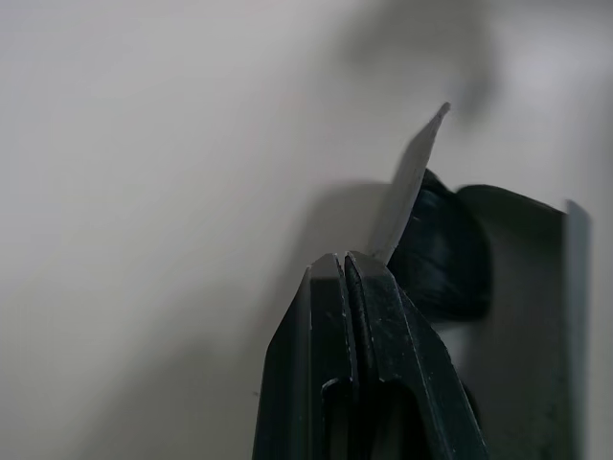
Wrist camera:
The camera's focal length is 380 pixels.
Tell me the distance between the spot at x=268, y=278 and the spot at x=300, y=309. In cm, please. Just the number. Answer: 7.7
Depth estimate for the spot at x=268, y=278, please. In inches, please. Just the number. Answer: 5.8
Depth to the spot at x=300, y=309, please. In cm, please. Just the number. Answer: 7.1
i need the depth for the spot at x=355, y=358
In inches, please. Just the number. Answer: 2.4
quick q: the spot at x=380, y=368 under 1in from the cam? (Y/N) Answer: N
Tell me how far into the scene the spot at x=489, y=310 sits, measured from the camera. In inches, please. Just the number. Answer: 5.4
